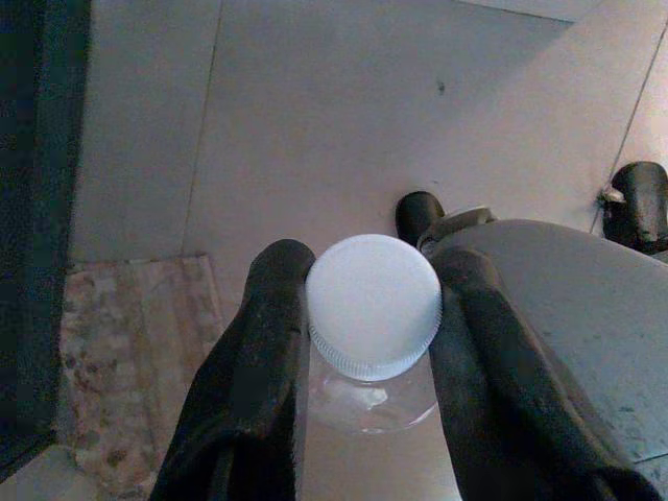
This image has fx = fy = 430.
[INFO] measured depth of the tiled floor at pixel (x=312, y=115): 60.5 centimeters
[INFO] sensor-to-bottle distance: 8.5 centimeters
